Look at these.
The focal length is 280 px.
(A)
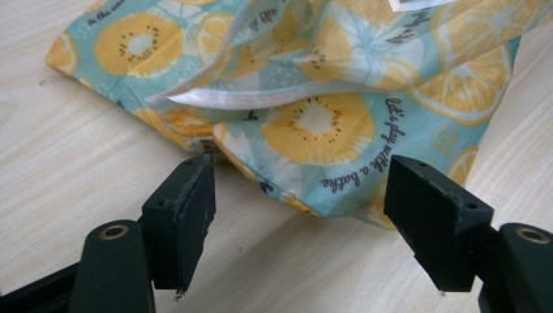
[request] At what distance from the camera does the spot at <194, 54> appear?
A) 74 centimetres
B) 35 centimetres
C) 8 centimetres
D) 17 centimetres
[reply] D
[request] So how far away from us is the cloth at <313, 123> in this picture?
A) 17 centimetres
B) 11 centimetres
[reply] B
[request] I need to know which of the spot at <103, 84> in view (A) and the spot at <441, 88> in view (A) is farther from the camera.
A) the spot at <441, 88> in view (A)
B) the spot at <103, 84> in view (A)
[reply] B
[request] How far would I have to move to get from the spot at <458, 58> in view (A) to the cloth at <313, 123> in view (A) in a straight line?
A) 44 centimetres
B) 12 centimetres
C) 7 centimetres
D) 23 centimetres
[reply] C
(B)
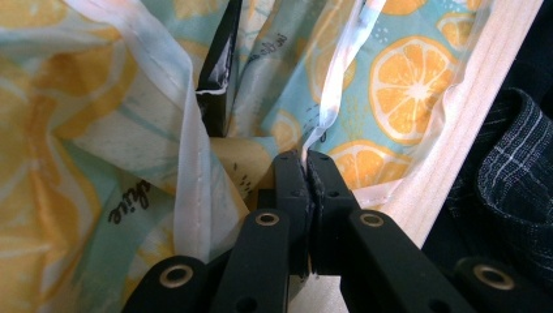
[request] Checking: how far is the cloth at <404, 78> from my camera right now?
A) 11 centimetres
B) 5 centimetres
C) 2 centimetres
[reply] A
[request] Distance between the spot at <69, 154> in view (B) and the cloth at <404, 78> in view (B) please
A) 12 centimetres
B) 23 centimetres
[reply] A
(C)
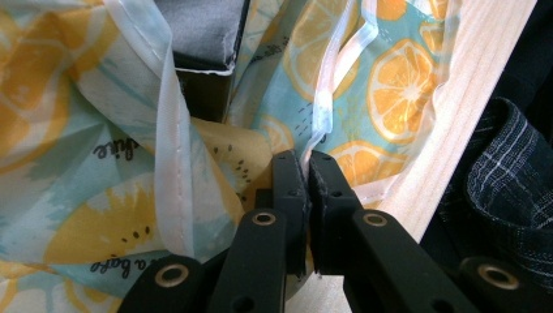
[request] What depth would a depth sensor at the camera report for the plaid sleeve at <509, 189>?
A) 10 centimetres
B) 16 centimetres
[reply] B
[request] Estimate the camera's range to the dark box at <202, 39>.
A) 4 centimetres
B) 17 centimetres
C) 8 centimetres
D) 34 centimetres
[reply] C
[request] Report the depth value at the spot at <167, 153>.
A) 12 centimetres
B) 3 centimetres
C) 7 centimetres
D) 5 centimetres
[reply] C
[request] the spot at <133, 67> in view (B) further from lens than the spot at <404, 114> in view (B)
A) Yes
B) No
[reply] B
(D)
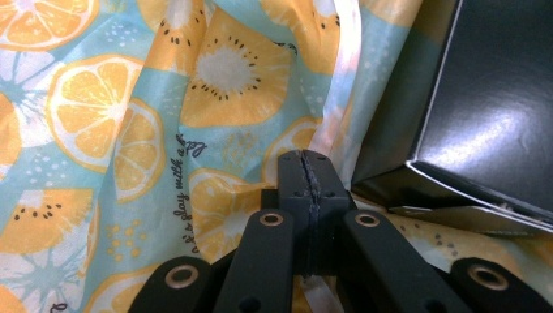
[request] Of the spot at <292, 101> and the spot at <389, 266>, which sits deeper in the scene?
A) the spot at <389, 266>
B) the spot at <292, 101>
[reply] B
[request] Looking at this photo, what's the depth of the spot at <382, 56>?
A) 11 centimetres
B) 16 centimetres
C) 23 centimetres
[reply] A
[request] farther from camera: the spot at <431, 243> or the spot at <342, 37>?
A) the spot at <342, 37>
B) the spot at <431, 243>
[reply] A
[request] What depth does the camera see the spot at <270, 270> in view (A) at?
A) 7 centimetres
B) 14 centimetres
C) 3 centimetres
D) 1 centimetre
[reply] B
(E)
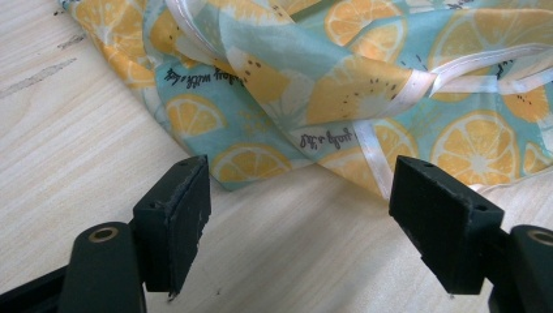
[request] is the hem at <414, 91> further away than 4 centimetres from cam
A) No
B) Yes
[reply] B
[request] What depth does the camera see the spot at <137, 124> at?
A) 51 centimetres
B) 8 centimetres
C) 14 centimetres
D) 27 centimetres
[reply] C
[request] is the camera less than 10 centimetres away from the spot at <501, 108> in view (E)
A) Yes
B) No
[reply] B
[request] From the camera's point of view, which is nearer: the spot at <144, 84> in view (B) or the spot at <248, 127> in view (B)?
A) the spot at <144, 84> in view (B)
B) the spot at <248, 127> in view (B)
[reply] A
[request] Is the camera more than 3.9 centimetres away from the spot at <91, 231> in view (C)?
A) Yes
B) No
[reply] A
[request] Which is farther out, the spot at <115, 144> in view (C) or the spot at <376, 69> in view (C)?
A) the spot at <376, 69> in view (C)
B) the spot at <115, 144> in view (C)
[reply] A
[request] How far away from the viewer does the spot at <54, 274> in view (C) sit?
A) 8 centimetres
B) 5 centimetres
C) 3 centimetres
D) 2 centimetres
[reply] A
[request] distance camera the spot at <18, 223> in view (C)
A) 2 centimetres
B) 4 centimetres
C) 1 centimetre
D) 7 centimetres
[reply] D
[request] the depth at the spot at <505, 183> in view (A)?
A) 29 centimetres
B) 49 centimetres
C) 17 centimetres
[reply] C
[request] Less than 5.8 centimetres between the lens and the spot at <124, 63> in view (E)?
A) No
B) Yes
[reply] A
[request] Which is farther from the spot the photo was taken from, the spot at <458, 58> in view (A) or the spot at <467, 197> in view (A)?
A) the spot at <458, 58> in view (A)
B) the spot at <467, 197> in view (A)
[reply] A
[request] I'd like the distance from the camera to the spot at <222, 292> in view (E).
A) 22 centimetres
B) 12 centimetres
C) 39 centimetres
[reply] B
